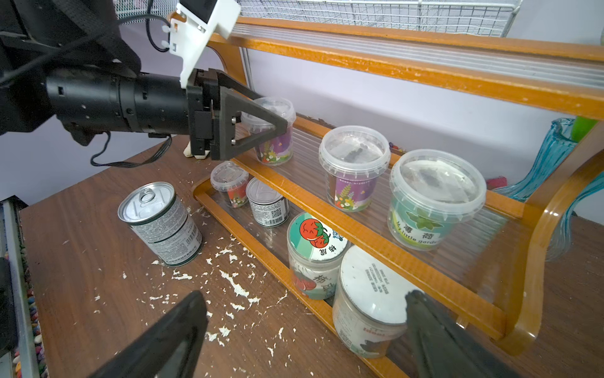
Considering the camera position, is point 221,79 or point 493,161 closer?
point 221,79

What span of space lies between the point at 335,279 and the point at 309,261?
0.176 ft

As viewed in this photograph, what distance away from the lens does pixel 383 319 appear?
19.0 centimetres

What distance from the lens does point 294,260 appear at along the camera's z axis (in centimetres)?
26.5

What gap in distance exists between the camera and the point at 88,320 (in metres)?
0.316

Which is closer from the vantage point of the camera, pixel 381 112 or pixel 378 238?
pixel 378 238

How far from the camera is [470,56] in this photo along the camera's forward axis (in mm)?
160

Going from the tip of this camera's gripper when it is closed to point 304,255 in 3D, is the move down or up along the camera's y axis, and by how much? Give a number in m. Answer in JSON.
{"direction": "down", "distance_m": 0.027}

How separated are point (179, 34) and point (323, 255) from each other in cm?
24.9

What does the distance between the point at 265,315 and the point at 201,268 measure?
14.0 centimetres

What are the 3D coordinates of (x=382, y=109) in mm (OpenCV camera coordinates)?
(209, -183, 558)

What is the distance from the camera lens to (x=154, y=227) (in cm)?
30.1

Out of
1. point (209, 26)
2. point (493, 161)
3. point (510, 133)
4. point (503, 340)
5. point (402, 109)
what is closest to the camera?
point (503, 340)

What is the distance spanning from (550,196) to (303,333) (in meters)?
0.298

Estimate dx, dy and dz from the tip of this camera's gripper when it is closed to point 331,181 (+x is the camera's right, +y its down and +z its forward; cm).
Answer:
(2.8, -5.4, 11.6)

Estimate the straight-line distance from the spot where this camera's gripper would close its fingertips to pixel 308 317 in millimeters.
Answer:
244

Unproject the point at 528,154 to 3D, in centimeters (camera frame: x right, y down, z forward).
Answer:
(42.6, -5.2, 39.8)

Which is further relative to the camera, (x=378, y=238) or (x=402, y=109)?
(x=402, y=109)

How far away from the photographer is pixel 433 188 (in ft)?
0.563

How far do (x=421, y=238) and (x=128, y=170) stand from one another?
69.0 centimetres

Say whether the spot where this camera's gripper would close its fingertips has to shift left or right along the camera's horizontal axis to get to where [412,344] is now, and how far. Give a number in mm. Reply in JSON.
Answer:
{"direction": "right", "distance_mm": 48}

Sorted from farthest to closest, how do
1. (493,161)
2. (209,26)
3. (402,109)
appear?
1. (402,109)
2. (493,161)
3. (209,26)

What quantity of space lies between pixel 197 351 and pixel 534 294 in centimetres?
21.7

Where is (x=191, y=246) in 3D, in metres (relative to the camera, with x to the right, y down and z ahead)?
(-0.192, 0.099, 0.362)

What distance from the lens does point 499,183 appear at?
0.448m

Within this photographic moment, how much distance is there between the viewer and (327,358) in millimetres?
270

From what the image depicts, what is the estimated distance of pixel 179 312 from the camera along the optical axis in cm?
7.9
